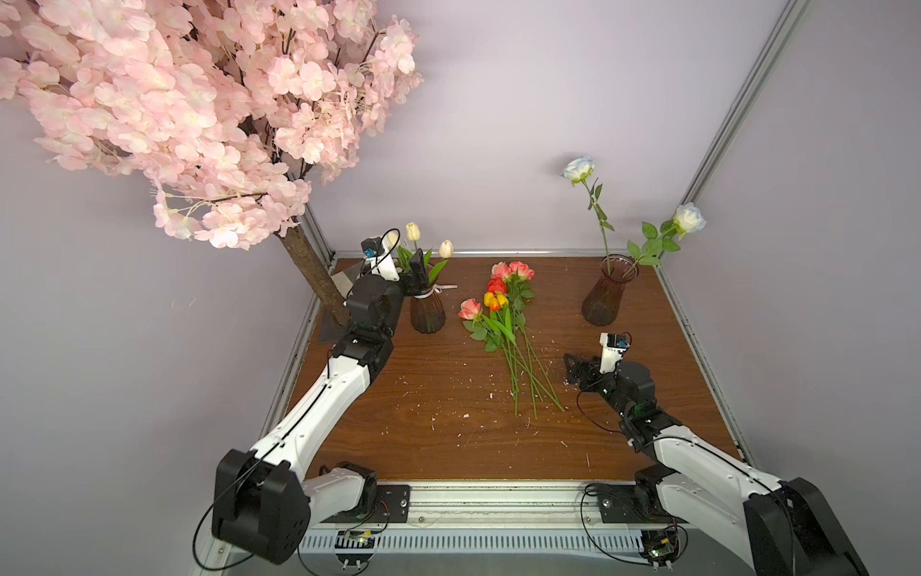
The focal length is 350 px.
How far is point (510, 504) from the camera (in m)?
0.762
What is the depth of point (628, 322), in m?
1.074
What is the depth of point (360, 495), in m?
0.641
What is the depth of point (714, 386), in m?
0.966
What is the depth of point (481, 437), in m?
0.839
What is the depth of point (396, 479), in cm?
79.3
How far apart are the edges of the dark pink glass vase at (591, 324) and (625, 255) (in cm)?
22.6
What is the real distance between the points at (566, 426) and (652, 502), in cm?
23.6
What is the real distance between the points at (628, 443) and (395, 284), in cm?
52.7
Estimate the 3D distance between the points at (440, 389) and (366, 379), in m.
0.397
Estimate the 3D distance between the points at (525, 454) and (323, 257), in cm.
92.7
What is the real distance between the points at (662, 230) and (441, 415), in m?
0.727
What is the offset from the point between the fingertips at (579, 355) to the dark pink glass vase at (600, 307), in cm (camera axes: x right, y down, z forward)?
10.1, -11.3, 13.5
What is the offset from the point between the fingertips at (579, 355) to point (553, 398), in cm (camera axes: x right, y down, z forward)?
-6.2, 11.1, 1.2
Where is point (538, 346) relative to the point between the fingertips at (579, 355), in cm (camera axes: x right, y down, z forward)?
-8.0, -0.2, 12.5
